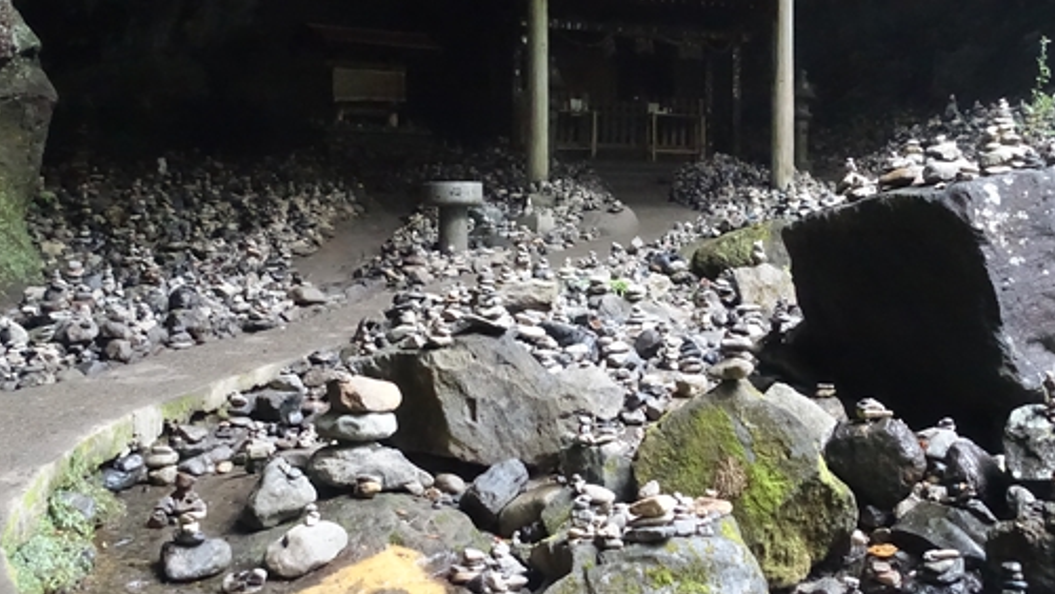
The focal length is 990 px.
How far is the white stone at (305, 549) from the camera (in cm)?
434.0
